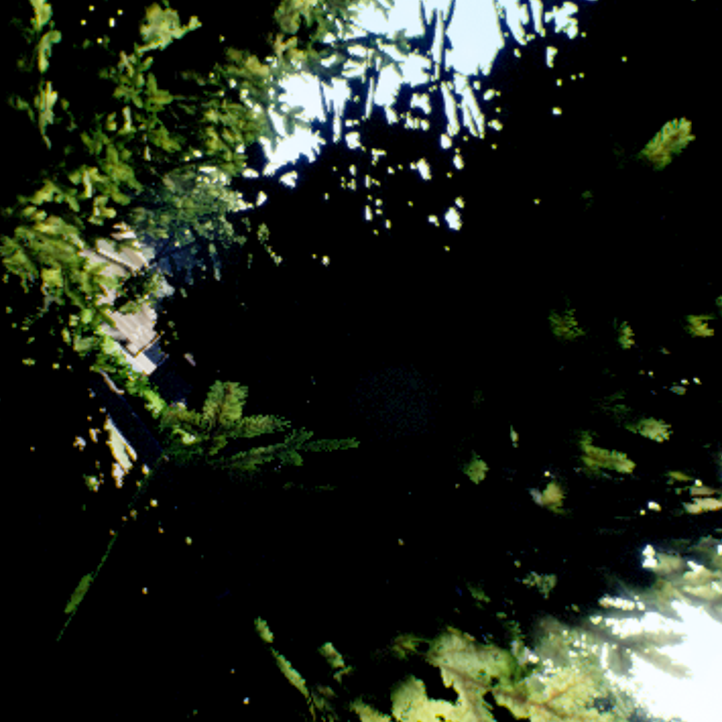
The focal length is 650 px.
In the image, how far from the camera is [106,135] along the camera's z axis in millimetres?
6306

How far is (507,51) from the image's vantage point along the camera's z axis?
4.40 metres

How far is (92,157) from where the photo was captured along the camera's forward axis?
625 centimetres

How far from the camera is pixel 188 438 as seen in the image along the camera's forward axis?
25.8 meters

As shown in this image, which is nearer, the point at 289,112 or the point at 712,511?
the point at 712,511

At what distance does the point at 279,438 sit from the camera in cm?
324

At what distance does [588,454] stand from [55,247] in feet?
19.3

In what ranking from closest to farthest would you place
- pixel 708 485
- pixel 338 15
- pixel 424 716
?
pixel 424 716
pixel 708 485
pixel 338 15

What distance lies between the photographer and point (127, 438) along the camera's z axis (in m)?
24.8

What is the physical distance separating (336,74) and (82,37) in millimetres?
3099

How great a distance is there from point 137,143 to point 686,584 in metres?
6.85

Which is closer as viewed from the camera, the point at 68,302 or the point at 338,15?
the point at 68,302

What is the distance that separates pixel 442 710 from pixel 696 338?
8.40ft

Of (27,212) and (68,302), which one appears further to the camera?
(27,212)

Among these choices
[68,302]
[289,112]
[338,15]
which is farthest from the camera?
[338,15]

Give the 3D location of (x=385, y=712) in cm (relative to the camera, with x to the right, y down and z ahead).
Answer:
(9, 163, 316)

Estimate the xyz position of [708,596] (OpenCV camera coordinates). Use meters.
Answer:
(1.73, 1.17, 3.52)

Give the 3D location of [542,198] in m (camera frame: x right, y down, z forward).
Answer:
(0.92, -0.86, 3.44)

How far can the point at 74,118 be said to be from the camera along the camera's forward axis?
6024mm

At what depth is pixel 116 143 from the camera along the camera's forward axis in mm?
6324

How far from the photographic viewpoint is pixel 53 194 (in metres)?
6.64

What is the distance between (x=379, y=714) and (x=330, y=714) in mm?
255

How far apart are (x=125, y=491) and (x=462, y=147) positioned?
2973mm
